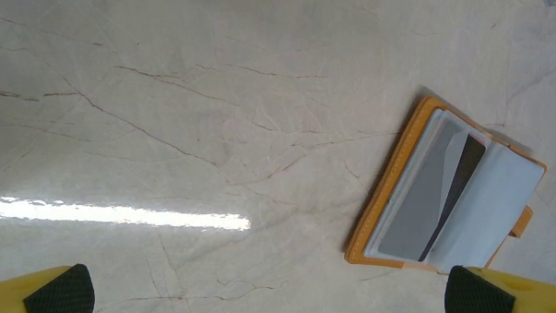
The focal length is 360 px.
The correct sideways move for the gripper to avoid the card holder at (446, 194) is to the left.
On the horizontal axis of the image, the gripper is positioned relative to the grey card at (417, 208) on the left.
